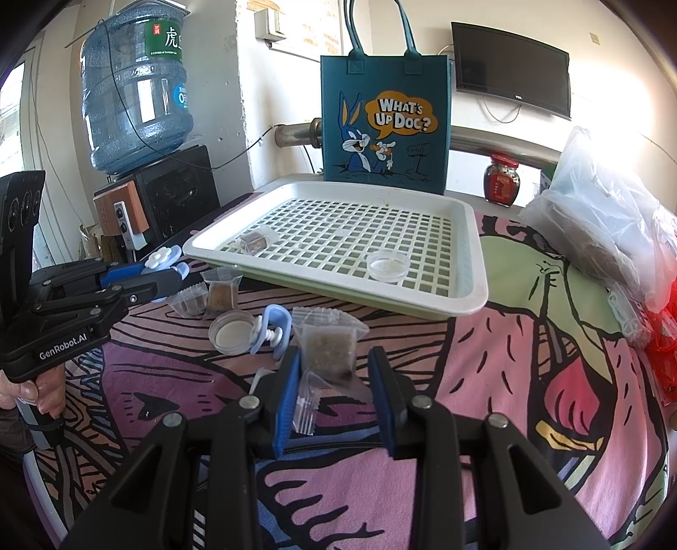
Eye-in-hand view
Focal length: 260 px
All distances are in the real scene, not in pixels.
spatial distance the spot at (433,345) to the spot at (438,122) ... 41 cm
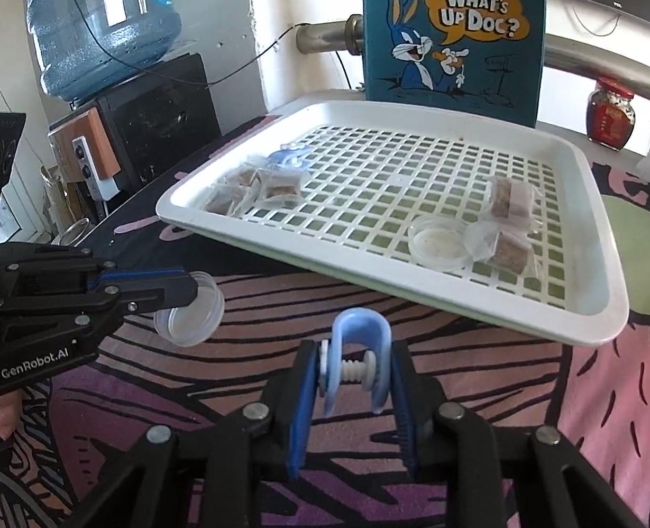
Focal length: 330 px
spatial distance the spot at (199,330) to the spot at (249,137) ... 22 cm
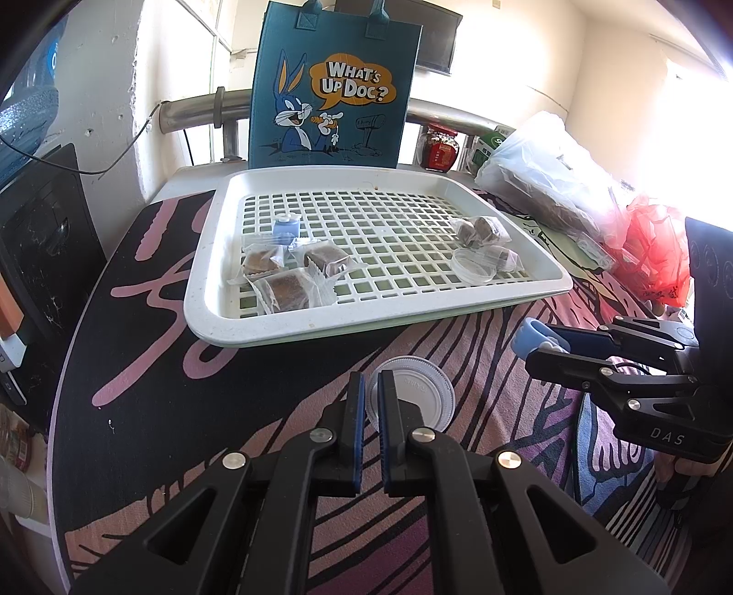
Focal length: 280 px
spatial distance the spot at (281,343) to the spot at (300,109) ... 38 cm
